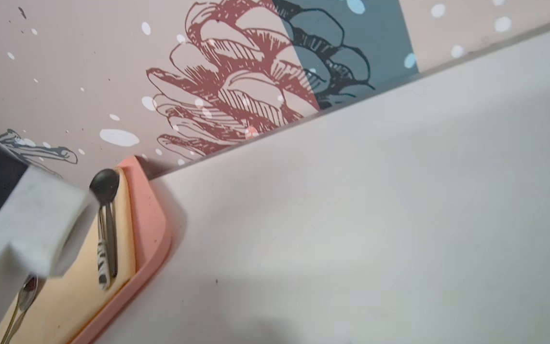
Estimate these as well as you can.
which nearer the spot at pixel <114, 123> or the spot at pixel <91, 166>:
the spot at pixel <114, 123>
sensor-to-spot at pixel <117, 158> distance:
42.8 cm
deeper object, the spot at pixel <326, 63> vs the spot at pixel <193, 109>:
the spot at pixel <193, 109>
depth reading for the spot at pixel <123, 103>:
35.0 cm
the spot at pixel <79, 36> depth from viewpoint:
30.8 cm
